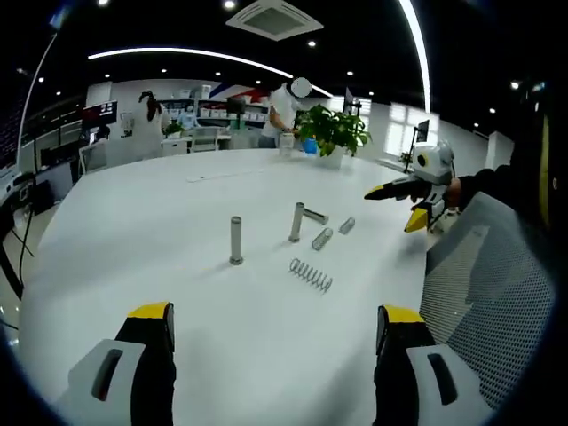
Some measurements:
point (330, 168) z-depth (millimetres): 928
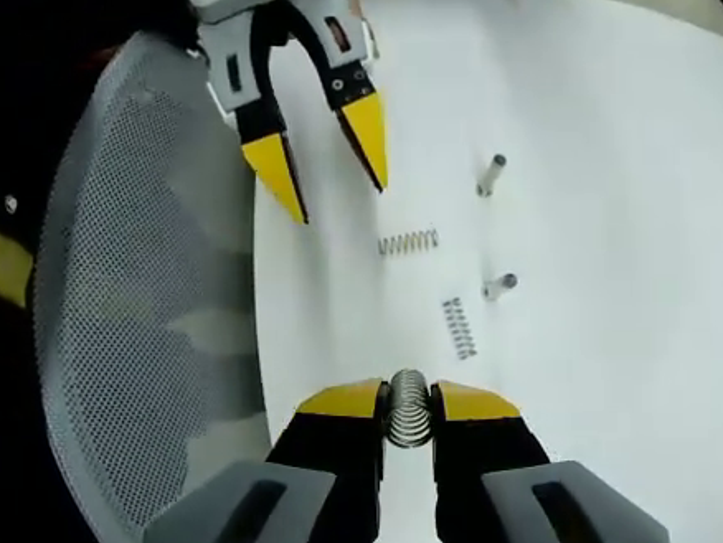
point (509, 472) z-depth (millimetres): 58
